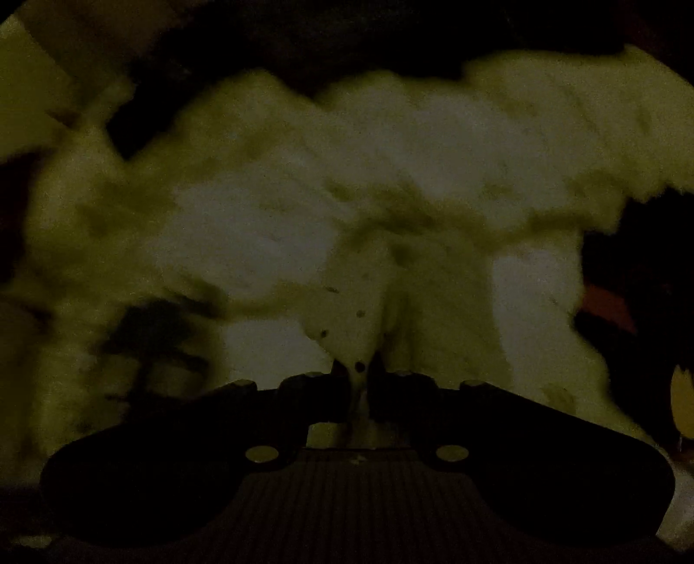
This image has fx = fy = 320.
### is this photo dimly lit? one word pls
Yes

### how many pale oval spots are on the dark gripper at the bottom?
There are two pale oval spots on the gripper.

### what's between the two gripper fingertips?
A piece of pale fabric with small dark dots is between the fingertips.

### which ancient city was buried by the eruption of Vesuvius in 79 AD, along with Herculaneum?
Pompeii was buried by that eruption.

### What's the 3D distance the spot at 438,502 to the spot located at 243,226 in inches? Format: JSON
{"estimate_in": 15}

